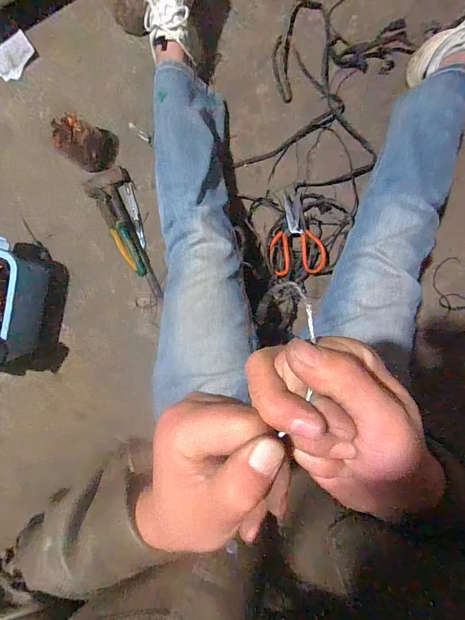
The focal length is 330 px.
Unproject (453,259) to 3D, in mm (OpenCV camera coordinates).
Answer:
(481, -111, 712)

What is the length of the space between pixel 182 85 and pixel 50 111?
1.167 feet

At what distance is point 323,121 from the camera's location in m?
0.709

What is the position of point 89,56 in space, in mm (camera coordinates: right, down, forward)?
(-319, -571, 747)

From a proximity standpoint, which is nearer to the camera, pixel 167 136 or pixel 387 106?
pixel 167 136

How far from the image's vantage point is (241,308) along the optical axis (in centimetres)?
58.2

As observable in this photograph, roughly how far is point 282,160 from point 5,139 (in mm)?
651

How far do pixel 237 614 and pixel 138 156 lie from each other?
0.835 meters

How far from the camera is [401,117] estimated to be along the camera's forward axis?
61.0 centimetres

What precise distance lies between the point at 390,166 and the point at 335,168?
0.169 meters

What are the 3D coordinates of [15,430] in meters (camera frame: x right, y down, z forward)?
(-0.588, 0.327, 0.916)

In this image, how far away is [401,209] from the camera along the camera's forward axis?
0.525 meters

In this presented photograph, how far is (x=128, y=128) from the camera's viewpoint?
77.2cm

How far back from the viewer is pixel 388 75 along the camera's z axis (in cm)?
68.3

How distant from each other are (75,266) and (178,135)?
0.415 metres

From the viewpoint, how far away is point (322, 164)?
736mm

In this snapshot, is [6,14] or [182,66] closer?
[182,66]

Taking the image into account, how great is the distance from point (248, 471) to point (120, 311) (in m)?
0.744

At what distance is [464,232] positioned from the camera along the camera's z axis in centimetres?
71.2

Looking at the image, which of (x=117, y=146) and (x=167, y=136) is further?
(x=117, y=146)

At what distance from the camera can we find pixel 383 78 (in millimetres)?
688
